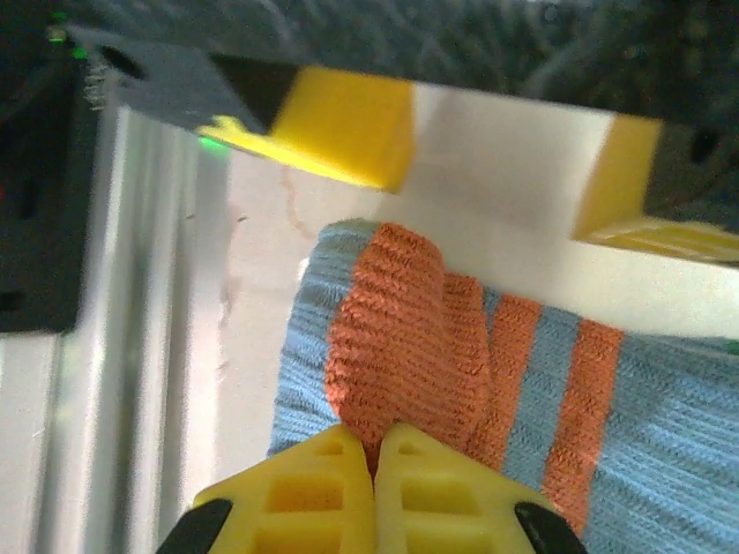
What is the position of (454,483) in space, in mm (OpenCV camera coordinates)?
(14, 32, 70)

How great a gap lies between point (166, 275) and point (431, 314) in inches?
3.50

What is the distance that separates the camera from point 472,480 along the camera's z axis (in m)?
0.068

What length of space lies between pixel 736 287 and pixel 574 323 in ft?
0.121

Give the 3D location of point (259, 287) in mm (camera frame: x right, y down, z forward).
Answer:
(-31, 3, 131)

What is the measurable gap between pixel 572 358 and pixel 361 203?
0.068m

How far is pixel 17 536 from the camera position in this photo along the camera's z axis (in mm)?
135

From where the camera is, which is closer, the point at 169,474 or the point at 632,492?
the point at 632,492

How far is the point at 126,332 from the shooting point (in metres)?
0.146

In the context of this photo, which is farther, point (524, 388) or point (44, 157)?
point (44, 157)

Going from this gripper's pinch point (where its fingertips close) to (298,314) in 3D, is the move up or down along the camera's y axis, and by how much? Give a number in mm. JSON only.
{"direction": "up", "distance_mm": 25}

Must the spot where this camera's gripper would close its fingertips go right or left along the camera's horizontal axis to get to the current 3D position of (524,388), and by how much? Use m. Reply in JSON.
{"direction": "right", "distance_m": 0.037}

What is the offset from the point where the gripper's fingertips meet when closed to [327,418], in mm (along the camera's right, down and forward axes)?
(-10, -2, 6)

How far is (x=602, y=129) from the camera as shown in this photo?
11.7 centimetres

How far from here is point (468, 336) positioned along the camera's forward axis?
10.8 centimetres

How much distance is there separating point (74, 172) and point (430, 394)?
0.453 feet

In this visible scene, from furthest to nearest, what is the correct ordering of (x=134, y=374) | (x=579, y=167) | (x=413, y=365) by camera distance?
(x=134, y=374)
(x=579, y=167)
(x=413, y=365)

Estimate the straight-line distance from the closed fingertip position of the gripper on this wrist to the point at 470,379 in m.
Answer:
0.027

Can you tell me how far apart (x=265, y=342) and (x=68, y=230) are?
3.13 inches

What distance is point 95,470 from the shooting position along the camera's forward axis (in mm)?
133

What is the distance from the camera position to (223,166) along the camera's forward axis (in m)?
0.142

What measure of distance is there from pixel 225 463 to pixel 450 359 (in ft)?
0.228

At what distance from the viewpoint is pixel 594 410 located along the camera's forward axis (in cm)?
10.7

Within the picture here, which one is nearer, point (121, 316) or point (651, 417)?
point (651, 417)

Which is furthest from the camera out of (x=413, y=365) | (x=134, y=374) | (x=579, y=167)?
(x=134, y=374)

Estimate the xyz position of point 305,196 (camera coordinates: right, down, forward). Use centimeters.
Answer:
(-1.8, -2.4, 13.3)

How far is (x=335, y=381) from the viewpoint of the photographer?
0.093 metres
